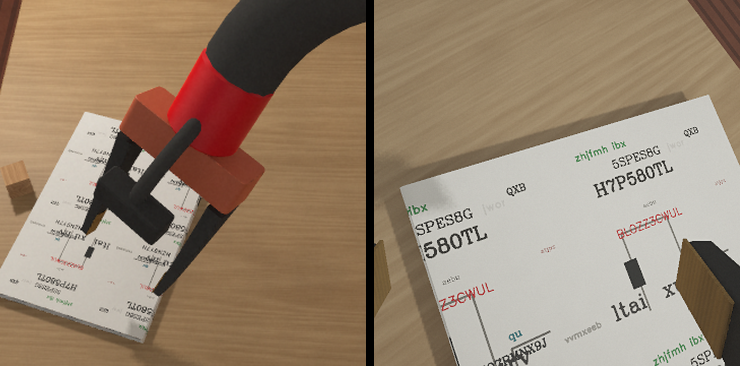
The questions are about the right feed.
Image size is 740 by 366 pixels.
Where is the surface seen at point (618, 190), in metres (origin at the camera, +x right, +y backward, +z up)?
(0.030, -0.184, -0.004)

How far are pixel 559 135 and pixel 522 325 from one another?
0.306 feet

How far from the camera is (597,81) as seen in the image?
8.13 inches

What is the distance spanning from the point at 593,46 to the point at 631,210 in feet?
0.313

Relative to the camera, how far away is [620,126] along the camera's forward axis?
0.192 meters

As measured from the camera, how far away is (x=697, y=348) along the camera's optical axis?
178mm

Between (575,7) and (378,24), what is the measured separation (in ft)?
0.345

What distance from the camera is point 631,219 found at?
183 mm

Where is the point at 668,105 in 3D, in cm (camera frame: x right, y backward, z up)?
(6.4, -21.5, 4.4)

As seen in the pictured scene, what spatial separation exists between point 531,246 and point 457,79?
0.091 metres

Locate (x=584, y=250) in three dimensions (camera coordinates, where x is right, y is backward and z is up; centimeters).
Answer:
(1.3, -17.4, -3.1)

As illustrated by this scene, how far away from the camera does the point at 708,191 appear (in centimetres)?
19.8

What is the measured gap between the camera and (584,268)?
0.172 meters

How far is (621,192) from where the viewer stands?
0.185 meters

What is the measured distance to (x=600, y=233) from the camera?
17.7 centimetres

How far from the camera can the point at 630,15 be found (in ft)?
0.726
